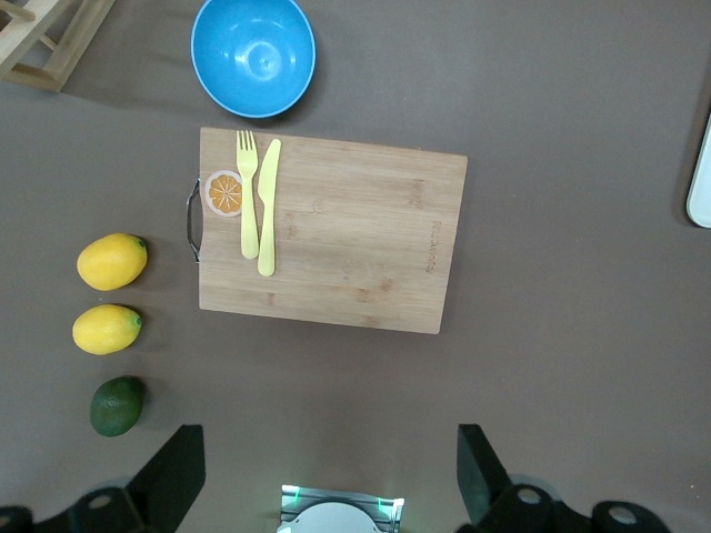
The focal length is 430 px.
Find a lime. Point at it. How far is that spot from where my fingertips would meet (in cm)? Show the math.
Where the fingertips would meet: at (332, 434), depth ~ 16.4 cm
Lime: at (117, 405), depth ~ 57.1 cm
Forward = object depth - fingertip depth = 57.1 - 16.4 = 40.7 cm
Right of the fingertips ~ -31.3 cm
Down from the fingertips ~ 11.8 cm
Straight-line distance = sqrt(forward**2 + right**2 + down**2) = sqrt(40.7**2 + (-31.3)**2 + 11.8**2) = 52.7 cm
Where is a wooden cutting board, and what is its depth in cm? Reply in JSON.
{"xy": [333, 233], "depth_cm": 55.4}
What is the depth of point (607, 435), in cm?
64.0
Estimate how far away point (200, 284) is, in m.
0.568
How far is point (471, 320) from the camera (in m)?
0.593
